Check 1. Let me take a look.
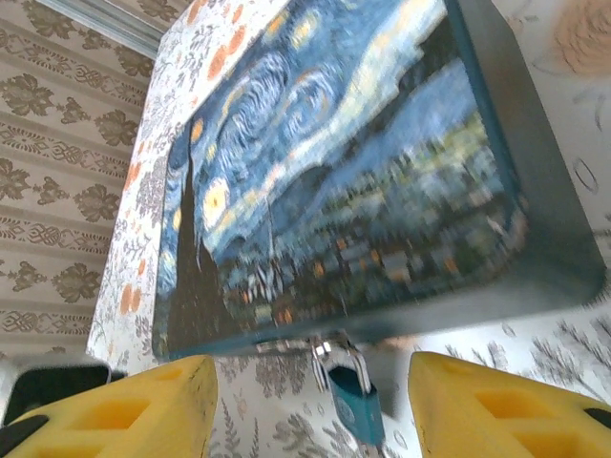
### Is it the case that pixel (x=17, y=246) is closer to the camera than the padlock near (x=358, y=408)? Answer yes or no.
no

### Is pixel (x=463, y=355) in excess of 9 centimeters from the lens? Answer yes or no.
yes

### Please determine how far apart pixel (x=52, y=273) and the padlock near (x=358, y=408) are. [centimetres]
64.5 centimeters

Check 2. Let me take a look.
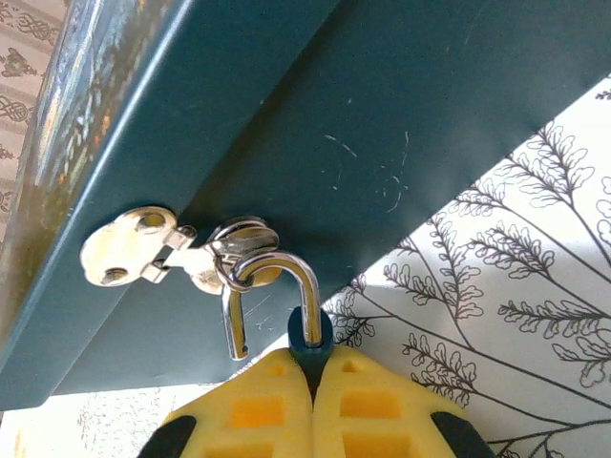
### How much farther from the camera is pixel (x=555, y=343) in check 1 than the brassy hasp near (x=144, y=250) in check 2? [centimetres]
5.4 centimeters

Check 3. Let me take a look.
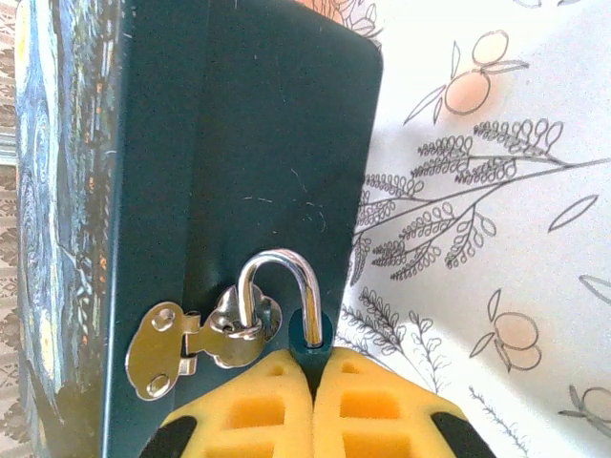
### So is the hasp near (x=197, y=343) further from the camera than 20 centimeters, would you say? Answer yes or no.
no

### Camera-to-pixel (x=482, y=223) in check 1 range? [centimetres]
7.0 centimeters

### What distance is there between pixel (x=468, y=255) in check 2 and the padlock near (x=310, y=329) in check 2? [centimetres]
4.0 centimeters

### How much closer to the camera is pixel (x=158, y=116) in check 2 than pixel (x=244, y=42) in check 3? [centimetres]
2.5 centimeters

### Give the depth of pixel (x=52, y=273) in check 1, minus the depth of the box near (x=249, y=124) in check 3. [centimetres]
53.1 centimeters

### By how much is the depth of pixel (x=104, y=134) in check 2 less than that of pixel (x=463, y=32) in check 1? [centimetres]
2.8 centimeters

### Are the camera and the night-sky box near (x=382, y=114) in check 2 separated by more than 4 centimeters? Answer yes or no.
yes

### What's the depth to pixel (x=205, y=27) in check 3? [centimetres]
6.9 centimeters

